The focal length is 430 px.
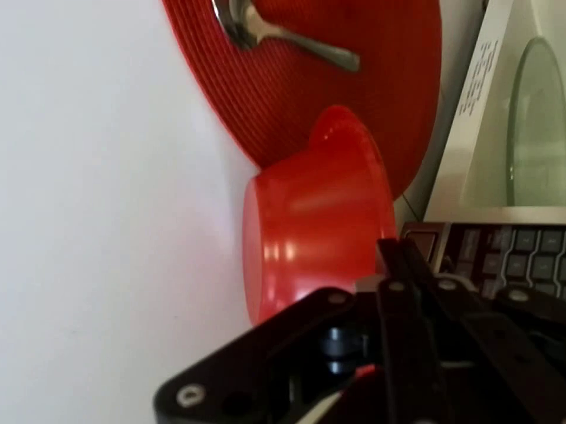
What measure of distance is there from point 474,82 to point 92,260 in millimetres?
431

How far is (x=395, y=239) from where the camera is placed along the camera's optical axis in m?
0.16

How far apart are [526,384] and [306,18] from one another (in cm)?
28.7

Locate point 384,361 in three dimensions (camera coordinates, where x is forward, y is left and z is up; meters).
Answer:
(0.087, -0.021, -0.031)

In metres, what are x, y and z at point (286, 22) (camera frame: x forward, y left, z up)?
(0.290, -0.003, 0.127)

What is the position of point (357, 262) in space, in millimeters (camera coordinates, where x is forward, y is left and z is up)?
(189, -33, -23)

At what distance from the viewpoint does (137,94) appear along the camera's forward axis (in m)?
0.22

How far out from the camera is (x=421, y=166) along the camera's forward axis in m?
0.45

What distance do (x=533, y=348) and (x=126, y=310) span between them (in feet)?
0.59

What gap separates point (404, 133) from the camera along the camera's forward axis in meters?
0.42

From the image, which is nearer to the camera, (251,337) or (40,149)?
(251,337)

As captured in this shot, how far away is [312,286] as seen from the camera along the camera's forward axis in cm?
19.4

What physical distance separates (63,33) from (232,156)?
3.96 inches

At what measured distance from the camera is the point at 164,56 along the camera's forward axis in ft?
0.75

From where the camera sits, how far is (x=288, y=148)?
291 mm

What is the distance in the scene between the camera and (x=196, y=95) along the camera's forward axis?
24.2cm

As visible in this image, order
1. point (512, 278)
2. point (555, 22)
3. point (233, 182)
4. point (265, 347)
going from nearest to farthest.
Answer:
point (265, 347), point (233, 182), point (512, 278), point (555, 22)

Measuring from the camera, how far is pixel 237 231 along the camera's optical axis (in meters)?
0.26

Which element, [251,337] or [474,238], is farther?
[474,238]

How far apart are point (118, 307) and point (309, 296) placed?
0.410 feet

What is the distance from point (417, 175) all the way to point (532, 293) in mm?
341

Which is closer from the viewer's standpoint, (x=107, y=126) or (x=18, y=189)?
(x=18, y=189)

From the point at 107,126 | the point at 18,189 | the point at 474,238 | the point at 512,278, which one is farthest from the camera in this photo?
the point at 474,238
